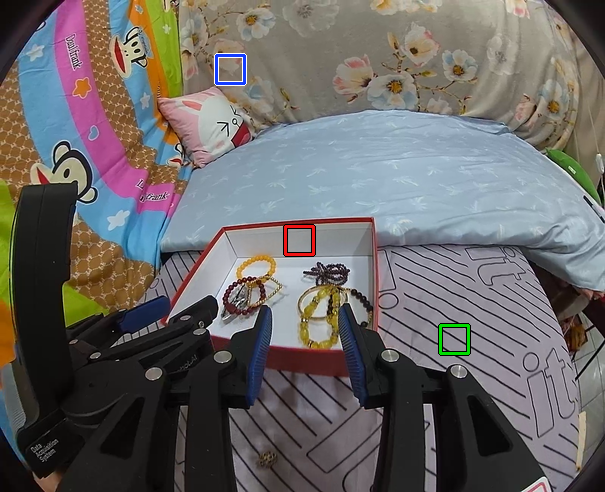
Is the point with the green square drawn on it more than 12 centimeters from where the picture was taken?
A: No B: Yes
B
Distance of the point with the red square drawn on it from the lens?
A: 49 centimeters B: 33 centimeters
B
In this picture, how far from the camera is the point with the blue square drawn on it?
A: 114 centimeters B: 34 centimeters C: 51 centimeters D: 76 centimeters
D
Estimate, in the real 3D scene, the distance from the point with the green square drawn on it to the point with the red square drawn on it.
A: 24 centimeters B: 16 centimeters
A
